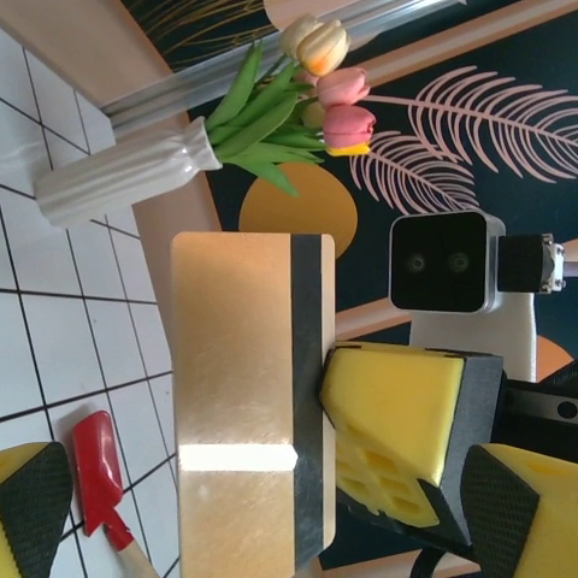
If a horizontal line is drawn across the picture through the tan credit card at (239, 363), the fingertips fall below it.
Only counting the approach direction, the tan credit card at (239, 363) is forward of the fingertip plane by 1.7 centimeters.
